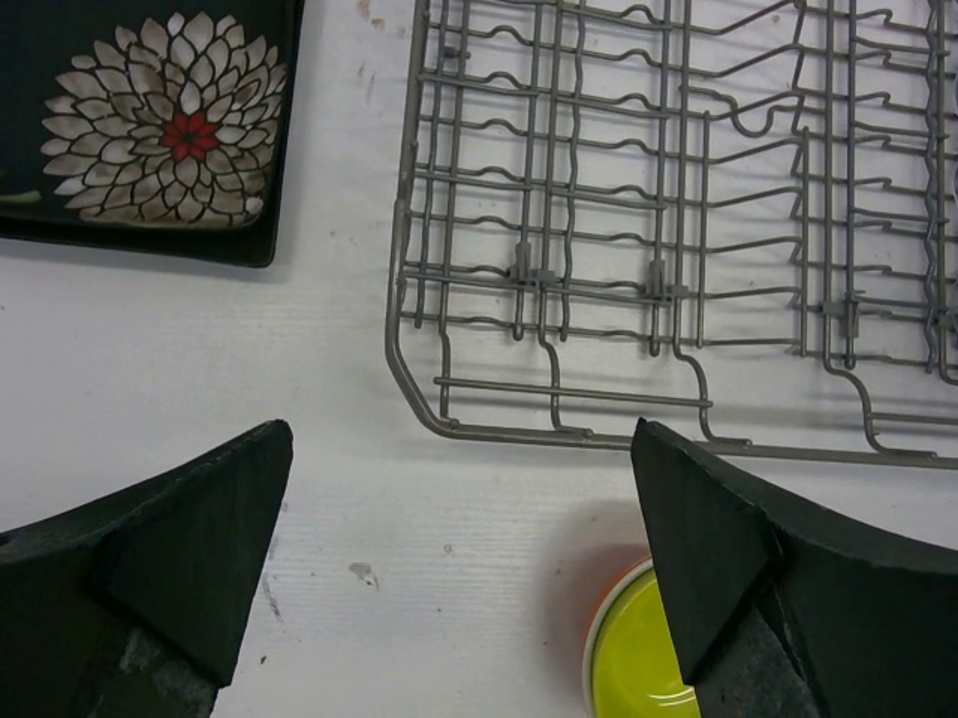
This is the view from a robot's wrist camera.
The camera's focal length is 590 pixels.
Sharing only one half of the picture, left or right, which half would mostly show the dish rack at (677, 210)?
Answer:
right
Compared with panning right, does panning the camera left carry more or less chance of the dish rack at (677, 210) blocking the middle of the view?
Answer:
less
